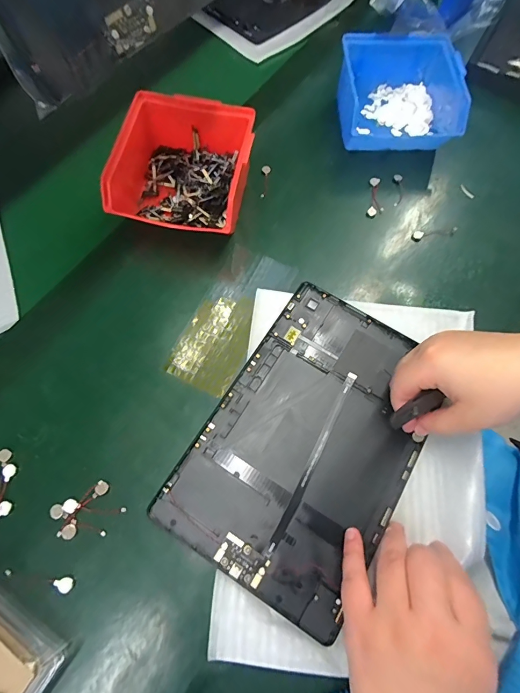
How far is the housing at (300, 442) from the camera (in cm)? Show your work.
Opposite edges: (407, 337), (241, 587)
Actual size ≈ 24.3 cm
Size in pixels = sqrt((407 - 241)^2 + (587 - 337)^2) = 300 px
Focal length ≈ 380 px
Distance = focal length * actual size / size in pixels = 380 * 24.3 / 300 = 30.8 cm
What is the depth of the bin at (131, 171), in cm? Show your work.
Opposite edges: (107, 158), (246, 185)
Actual size ≈ 14.2 cm
Size in pixels = sqrt((246 - 107)^2 + (185 - 158)^2) = 142 px
Distance = focal length * actual size / size in pixels = 380 * 14.2 / 142 = 38.0 cm
